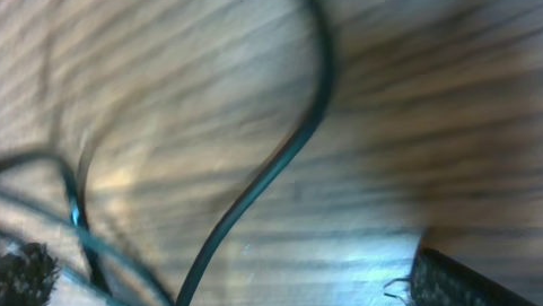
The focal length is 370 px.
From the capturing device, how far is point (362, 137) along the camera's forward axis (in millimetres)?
96

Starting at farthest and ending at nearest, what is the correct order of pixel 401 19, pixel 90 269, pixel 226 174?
pixel 90 269
pixel 226 174
pixel 401 19

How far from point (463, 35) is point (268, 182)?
61 mm

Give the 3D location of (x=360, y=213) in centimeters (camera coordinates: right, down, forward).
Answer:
(2.4, 1.6, 10.3)

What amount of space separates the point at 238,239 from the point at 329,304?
33 mm

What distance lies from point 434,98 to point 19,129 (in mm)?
146

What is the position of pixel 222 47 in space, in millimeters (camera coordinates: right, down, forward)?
(-14, -29, 100)

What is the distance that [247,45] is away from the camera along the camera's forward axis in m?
0.097

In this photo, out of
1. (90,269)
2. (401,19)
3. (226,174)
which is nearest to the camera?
(401,19)

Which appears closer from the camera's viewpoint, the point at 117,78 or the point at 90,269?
the point at 117,78

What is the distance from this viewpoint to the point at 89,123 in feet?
0.405

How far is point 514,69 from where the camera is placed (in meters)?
0.082

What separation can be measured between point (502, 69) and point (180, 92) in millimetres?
82

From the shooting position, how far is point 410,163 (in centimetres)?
9.5

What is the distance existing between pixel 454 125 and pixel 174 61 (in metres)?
0.076

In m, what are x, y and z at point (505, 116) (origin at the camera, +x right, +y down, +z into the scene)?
(0.051, -0.008, 0.085)

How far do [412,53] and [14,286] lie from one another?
0.102 meters

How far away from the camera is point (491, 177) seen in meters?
0.090

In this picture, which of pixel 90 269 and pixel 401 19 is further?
pixel 90 269

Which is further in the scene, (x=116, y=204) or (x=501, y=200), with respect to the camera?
(x=116, y=204)

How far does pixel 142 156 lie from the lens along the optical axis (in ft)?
0.395

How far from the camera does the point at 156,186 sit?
0.123m

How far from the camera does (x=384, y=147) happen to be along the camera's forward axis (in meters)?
0.096
